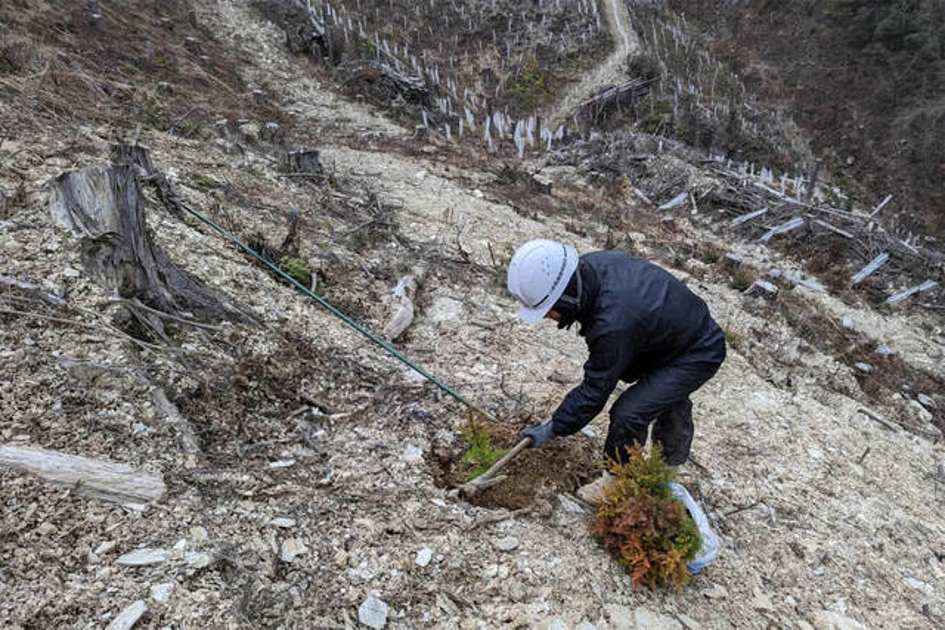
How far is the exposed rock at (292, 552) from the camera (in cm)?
217.6
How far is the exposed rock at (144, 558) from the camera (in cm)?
189.4
